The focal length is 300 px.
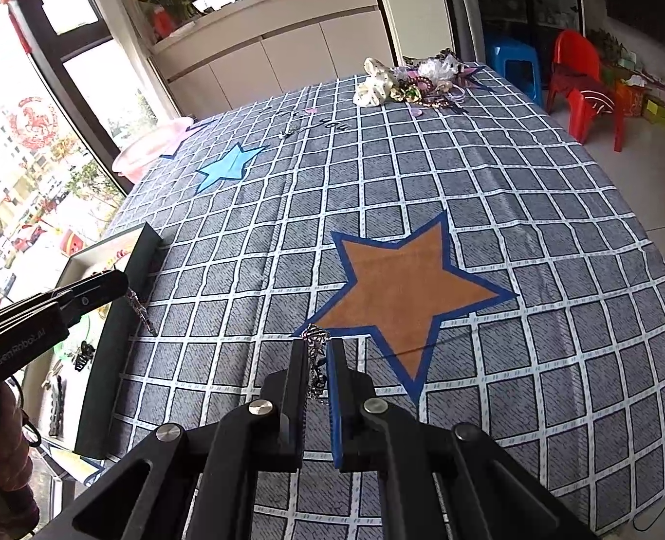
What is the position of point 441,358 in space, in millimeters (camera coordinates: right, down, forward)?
(72, 57, 181)

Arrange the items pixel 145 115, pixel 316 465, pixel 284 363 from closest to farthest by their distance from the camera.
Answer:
pixel 316 465 < pixel 284 363 < pixel 145 115

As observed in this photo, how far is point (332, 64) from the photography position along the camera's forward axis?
1196mm

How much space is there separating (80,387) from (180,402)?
0.548 feet

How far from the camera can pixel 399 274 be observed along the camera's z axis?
0.227m

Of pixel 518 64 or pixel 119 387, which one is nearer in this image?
pixel 119 387

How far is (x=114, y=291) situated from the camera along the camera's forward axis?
0.157 m

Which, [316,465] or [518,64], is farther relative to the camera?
[518,64]

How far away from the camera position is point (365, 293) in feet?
0.740

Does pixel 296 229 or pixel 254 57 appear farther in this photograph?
pixel 254 57

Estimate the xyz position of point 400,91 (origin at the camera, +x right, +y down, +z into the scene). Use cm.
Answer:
(11.0, -27.8, 40.1)

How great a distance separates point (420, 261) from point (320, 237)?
95mm

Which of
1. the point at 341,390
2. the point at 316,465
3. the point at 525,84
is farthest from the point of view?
the point at 525,84

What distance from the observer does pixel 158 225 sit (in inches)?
14.89

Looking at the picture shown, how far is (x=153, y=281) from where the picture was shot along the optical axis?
305 millimetres

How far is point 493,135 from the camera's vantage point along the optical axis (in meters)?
0.311

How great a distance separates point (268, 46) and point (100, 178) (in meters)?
0.995

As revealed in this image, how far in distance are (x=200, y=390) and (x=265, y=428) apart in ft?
0.563

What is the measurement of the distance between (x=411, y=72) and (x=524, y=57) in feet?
3.905

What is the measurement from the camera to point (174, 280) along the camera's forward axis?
11.53 inches

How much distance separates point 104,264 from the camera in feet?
1.179

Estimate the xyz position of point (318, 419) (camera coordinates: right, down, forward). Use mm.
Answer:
(-8, 96, 176)

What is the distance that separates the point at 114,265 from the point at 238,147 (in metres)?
0.276
